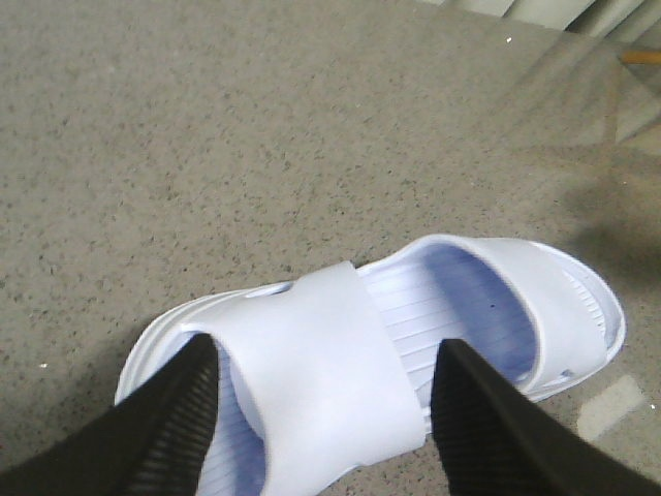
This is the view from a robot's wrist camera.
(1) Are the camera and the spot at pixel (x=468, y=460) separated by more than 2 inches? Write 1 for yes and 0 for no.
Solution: 1
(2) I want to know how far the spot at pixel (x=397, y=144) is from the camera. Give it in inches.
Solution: Roughly 17.1 inches
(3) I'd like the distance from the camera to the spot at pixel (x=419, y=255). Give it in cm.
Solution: Roughly 28.3 centimetres
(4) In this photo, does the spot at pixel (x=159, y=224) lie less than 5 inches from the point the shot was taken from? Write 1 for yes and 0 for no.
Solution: 0
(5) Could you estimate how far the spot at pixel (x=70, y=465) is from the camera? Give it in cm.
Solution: Roughly 6.4 centimetres
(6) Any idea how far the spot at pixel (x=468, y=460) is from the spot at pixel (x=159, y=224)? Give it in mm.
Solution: Roughly 231 millimetres
